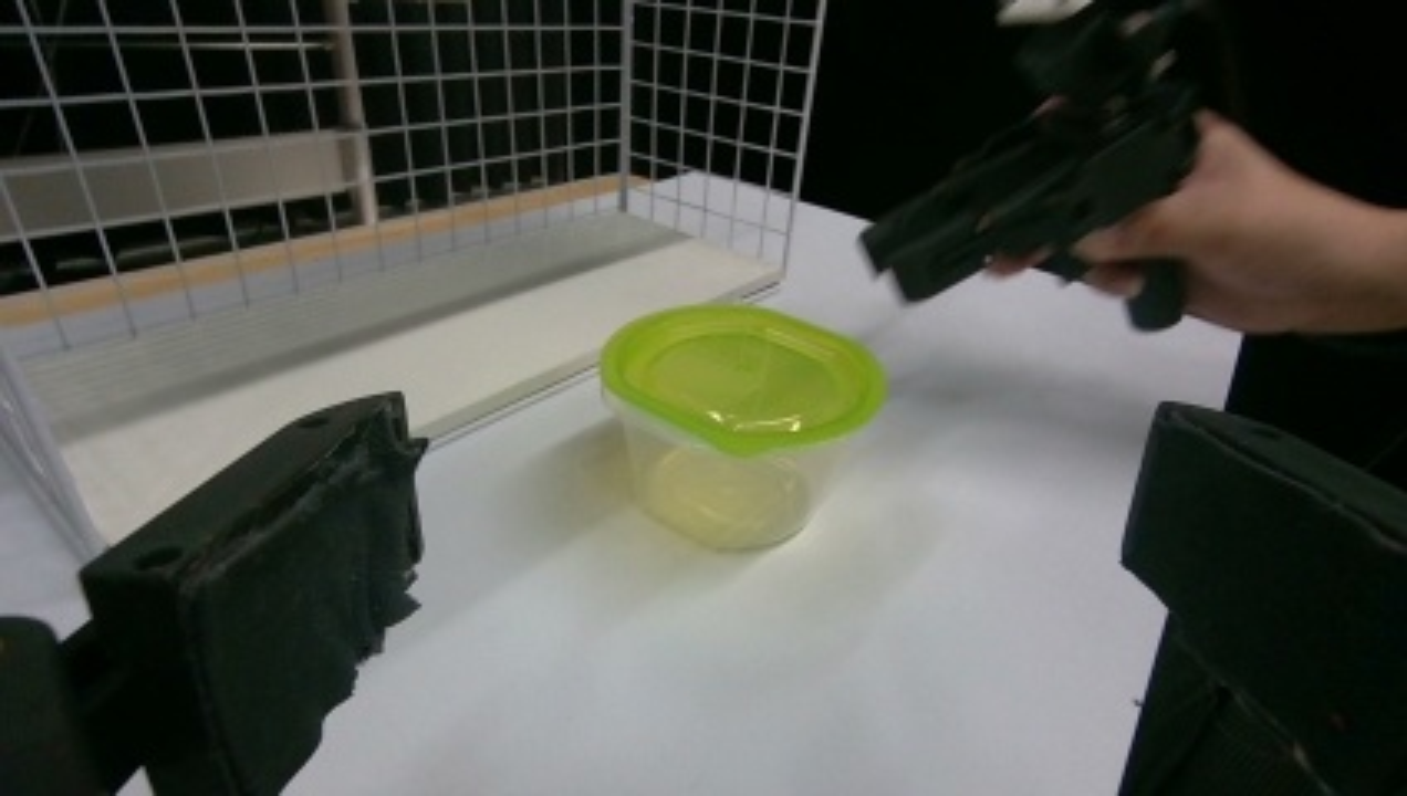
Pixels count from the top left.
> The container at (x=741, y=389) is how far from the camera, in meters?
0.293 meters
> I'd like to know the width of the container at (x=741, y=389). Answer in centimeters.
9.2 centimeters
